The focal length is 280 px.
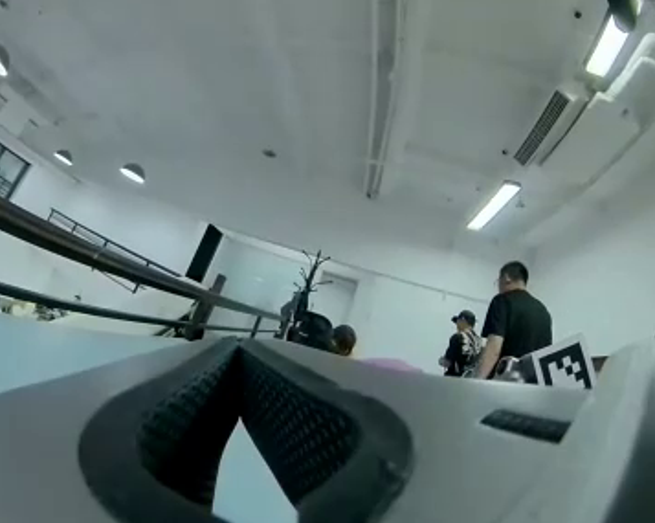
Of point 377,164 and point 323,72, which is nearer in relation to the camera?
point 323,72

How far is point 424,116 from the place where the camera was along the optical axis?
9.772ft

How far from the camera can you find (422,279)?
4.896m

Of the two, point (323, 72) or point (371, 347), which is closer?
point (323, 72)

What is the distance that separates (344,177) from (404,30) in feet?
9.408

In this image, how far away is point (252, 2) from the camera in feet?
6.096

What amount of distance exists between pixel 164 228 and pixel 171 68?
10.869 ft

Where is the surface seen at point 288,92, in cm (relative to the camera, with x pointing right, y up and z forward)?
(-38.8, 207.5, 300.6)

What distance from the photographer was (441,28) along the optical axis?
1.888 metres

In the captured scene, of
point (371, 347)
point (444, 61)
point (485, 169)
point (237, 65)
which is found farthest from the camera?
point (371, 347)

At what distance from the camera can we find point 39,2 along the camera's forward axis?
1.244 m

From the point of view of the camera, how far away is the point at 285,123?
11.771ft

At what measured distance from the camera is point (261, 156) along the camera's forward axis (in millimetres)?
4469

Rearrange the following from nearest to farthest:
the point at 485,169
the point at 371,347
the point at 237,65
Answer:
the point at 237,65, the point at 485,169, the point at 371,347

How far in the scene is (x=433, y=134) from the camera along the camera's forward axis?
3249mm

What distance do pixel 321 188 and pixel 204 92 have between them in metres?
2.664

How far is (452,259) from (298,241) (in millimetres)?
2691

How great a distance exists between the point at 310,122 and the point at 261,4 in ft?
5.673

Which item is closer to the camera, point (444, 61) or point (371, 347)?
point (444, 61)

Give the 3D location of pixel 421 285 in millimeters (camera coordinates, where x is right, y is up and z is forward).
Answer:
(1566, -420, 4864)

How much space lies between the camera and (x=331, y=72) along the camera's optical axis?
2652 millimetres

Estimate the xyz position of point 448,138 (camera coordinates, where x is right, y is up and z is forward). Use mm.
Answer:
(1564, 1425, 3245)

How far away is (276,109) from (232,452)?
374.3cm
